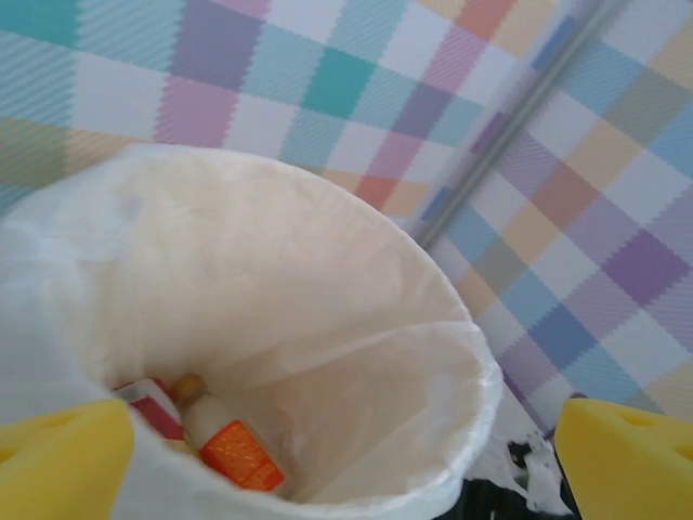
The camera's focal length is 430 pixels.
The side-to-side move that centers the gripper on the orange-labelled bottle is 10.3 cm left.
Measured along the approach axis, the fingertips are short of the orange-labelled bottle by 21.6 cm.
